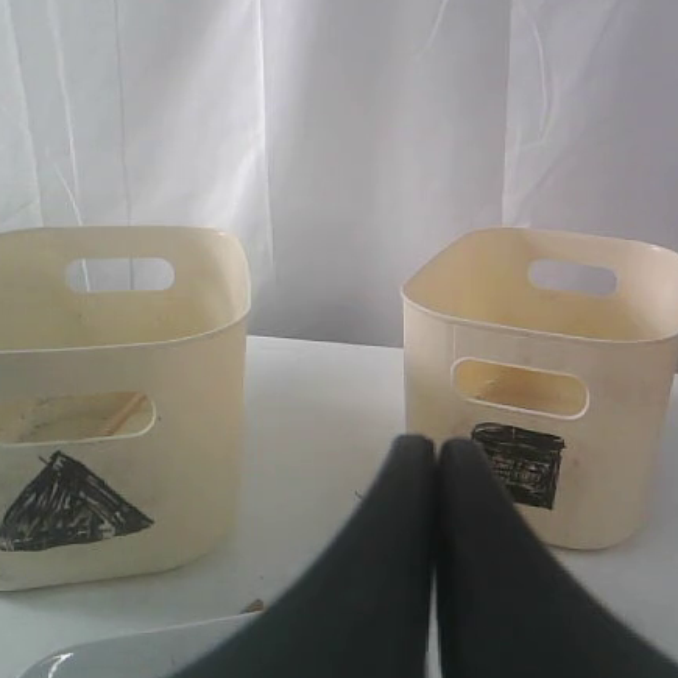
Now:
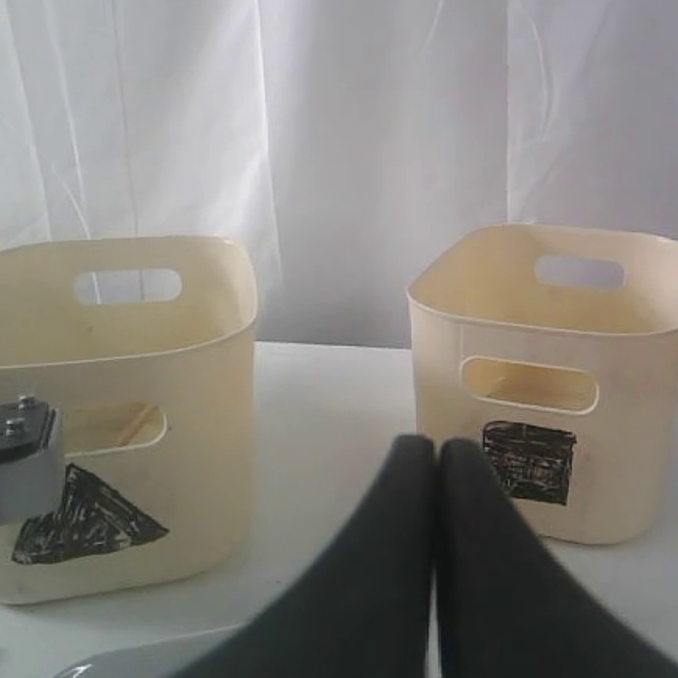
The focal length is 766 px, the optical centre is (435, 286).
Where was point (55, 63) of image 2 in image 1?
[54, 47]
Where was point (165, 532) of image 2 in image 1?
[150, 523]
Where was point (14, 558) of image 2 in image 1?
out of view
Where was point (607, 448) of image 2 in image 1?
[595, 453]
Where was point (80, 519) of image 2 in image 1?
[64, 507]
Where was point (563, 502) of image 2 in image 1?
[549, 506]
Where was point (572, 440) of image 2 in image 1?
[561, 444]
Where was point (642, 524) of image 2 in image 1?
[628, 531]
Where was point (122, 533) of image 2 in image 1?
[106, 523]
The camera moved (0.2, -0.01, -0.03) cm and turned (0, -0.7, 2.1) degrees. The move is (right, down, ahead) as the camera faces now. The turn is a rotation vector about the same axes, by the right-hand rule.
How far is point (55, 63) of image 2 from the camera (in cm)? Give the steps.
Same point in image 1: (54, 47)
Lens distortion: small
Corrected for the turn = (54, 47) rotated by (0, 0.7, -2.1) degrees = (57, 62)
Parallax in x = 57 - 55 = 2 px, too small to triangulate
Depth by eye ≈ 66.8 cm
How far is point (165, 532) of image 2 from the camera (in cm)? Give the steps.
Same point in image 1: (150, 523)
Lens distortion: small
Corrected for the turn = (150, 523) rotated by (0, 0.7, -2.1) degrees = (169, 532)
Parallax in x = 169 - 165 = 4 px, too small to triangulate
Depth by eye ≈ 37.3 cm
